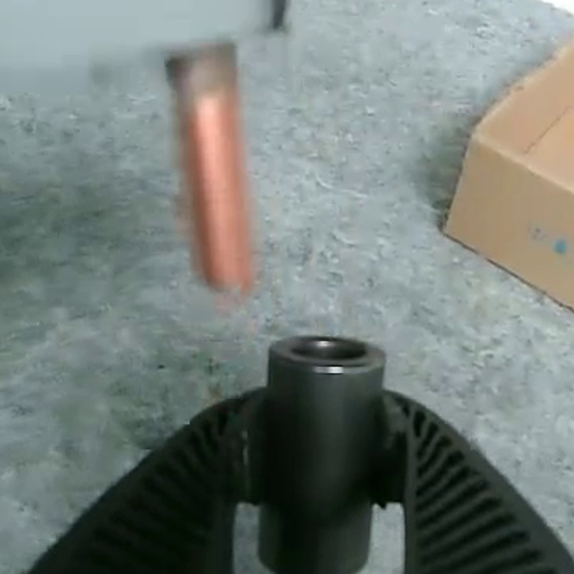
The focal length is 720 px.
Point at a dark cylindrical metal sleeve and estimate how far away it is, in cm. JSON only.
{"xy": [322, 394], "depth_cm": 11.2}
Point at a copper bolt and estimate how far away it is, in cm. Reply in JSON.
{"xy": [203, 78], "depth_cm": 8.9}
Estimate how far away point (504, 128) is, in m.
0.288
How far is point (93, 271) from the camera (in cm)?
25.8
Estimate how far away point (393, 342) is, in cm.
25.5
